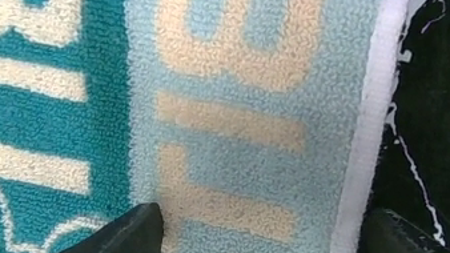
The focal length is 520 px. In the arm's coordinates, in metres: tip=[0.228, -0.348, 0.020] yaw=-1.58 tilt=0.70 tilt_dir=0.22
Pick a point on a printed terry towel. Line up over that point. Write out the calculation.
Printed terry towel: at (175, 101)
Where the gripper would land: (264, 225)
Offset right in the picture ≈ -0.022 m
Offset up in the picture ≈ 0.036 m
Picture right, in the arm's axes = (cos(yaw), sin(yaw)) = (cos(-1.58), sin(-1.58)) = (-0.009, -1.000)
Picture up, in the arm's axes = (-sin(yaw), cos(yaw)) = (1.000, -0.009)
Move = offset right × picture right + offset up × picture up = -0.022 × (-0.009, -1.000) + 0.036 × (1.000, -0.009) = (0.036, 0.022) m
Goal = tip + move = (0.228, -0.348) + (0.036, 0.022) = (0.264, -0.326) m
Length of the move = √(0.036² + 0.022²) = 0.042 m
Lined up already (within 0.02 m)? 0.042 ≥ 0.02, so no
